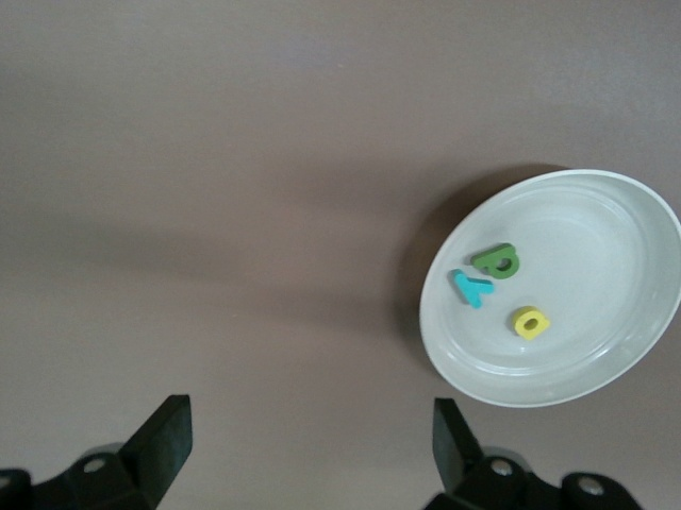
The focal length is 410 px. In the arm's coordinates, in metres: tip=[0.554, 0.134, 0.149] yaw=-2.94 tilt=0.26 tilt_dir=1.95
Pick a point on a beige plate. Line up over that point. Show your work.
Beige plate: pixel (595, 372)
Going straight down, the gripper lands at: (316, 262)
Offset right in the picture ≈ 0.228 m
Offset up in the picture ≈ -0.099 m
Picture right, in the arm's axes = (cos(yaw), sin(yaw)) = (cos(-2.94), sin(-2.94)) = (-0.980, -0.200)
Picture up, in the arm's axes = (-sin(yaw), cos(yaw)) = (0.200, -0.980)
Move = offset right × picture right + offset up × picture up = 0.228 × (-0.980, -0.200) + (-0.099) × (0.200, -0.980) = (-0.243, 0.051) m
New position = tip + move = (0.554, 0.134) + (-0.243, 0.051) = (0.311, 0.185) m
Length of the move = √((-0.243)² + 0.051²) = 0.248 m
Lined up before moving (within 0.02 m)? 0.248 ≥ 0.02, so no
